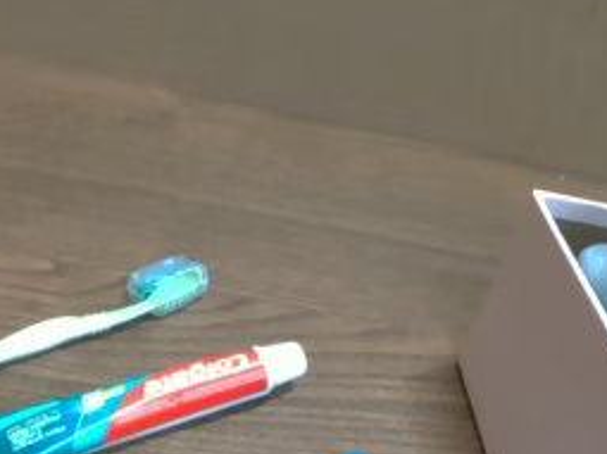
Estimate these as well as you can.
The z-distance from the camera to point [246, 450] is 31.7 cm.
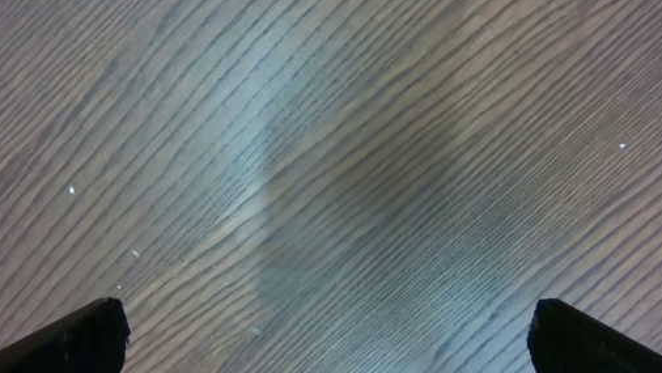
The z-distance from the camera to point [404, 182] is 27.5 cm.
